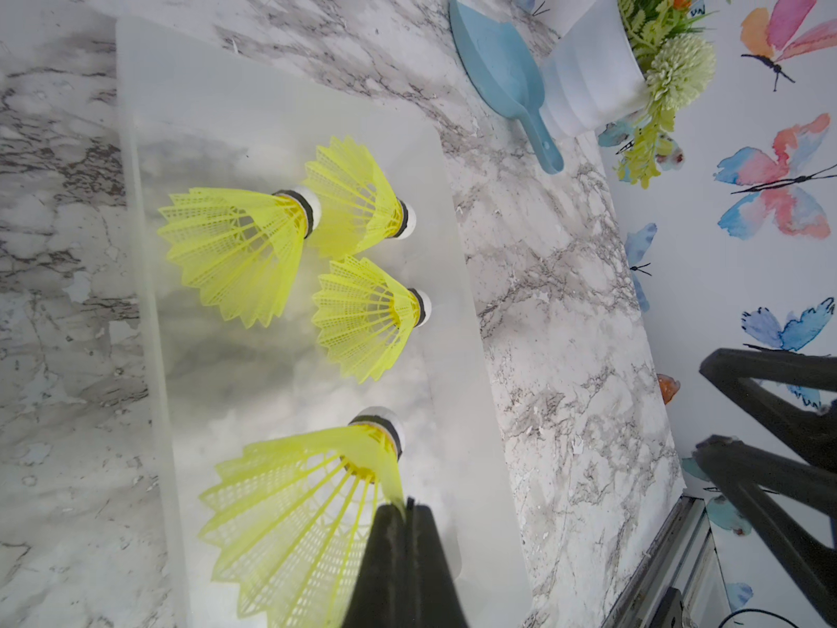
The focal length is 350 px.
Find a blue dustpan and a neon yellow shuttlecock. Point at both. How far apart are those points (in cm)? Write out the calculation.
Blue dustpan: at (501, 55), depth ≈ 42.1 cm
Neon yellow shuttlecock: at (368, 315), depth ≈ 21.1 cm
Difference across the image ≈ 32.5 cm
Depth difference = 42.1 - 21.1 = 21.0 cm
Straight-line distance = √(difference across the image² + depth difference²) = √(32.5² + 21.0²) = 38.7 cm
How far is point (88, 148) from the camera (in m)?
0.163
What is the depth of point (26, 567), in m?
0.129
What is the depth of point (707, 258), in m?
0.545
